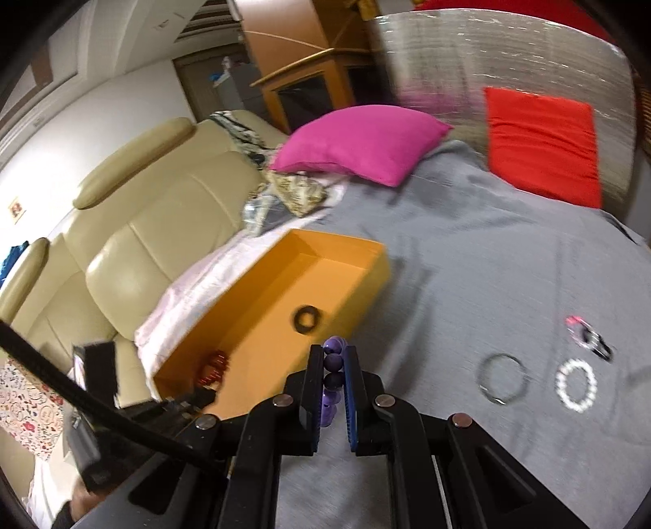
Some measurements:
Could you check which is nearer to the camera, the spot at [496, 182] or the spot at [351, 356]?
spot at [351, 356]
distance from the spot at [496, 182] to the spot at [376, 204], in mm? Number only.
329
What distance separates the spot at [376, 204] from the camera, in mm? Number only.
542
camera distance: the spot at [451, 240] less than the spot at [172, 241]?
yes
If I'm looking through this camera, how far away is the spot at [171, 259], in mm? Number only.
573
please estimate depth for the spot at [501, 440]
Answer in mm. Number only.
172
